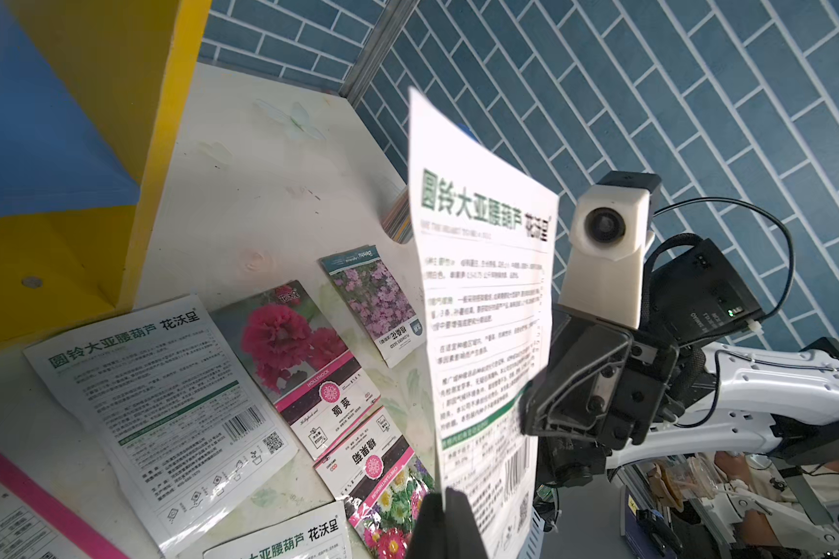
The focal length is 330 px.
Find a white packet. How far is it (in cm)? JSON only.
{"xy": [145, 372], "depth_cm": 26.3}
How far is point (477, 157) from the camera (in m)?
0.095
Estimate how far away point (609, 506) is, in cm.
69.0
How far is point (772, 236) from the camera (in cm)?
54.1
